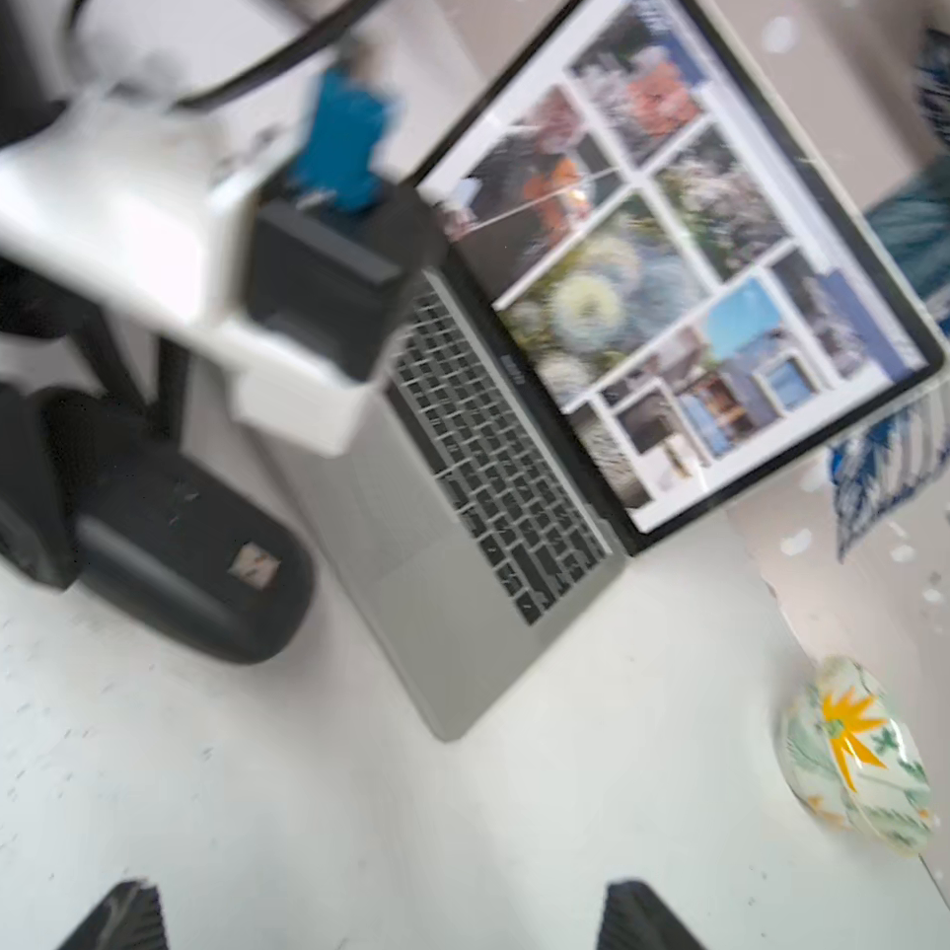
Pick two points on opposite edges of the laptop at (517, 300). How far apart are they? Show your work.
Actual span ≈ 29.6 cm
Opposite edges: (419, 170), (686, 524)
Apparent span = √((686 − 419)² + (524 − 170)²) = 443 px
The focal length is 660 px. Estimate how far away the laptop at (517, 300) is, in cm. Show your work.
Depth = focal length × actual span / apparent span = 660 × 29.6 / 443 = 44.1 cm
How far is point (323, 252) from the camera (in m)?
0.114
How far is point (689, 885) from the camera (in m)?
0.386
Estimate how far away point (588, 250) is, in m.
0.440
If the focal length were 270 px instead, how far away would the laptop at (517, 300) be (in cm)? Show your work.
Depth = focal length × actual span / apparent span = 270 × 29.6 / 443 = 18.0 cm
